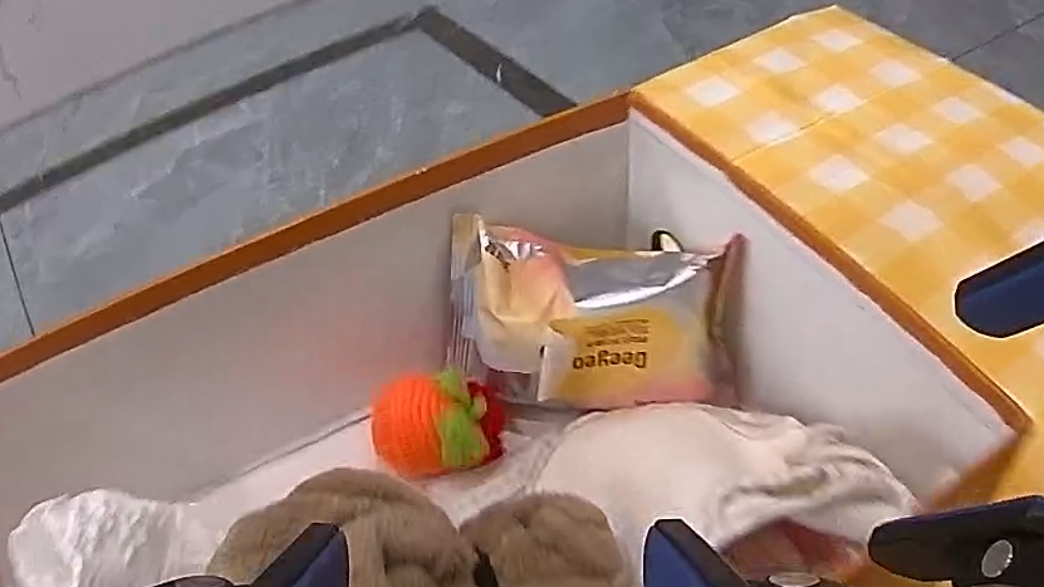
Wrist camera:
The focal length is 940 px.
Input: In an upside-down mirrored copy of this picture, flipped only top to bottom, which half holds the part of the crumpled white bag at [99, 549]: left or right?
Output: left
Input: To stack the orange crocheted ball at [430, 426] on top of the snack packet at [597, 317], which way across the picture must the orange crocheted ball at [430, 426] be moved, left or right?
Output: right
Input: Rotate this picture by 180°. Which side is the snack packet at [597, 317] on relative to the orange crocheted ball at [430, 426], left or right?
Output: left
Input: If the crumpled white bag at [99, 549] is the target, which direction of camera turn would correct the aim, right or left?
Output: left
